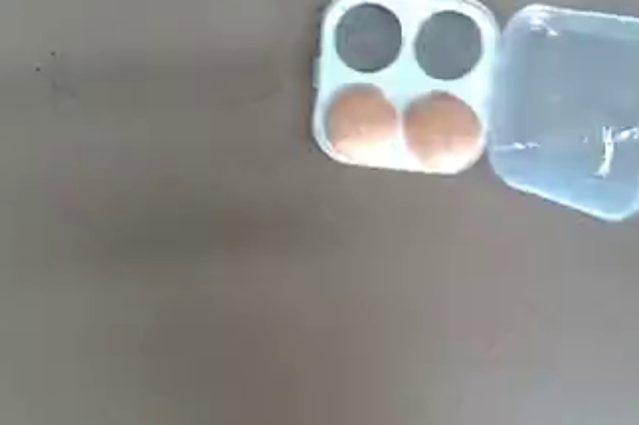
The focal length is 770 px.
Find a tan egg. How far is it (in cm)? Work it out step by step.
Pixel: (444, 129)
Opposite edges: (443, 93), (443, 172)
Span in the image = 172 - 93 = 79 px
Physical span ~ 4.6 cm
Depth = focal length * physical span / span in the image = 770 * 4.6 / 79 = 44.8 cm
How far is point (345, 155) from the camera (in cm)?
45.0
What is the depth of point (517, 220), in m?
0.495
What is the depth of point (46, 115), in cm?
49.9
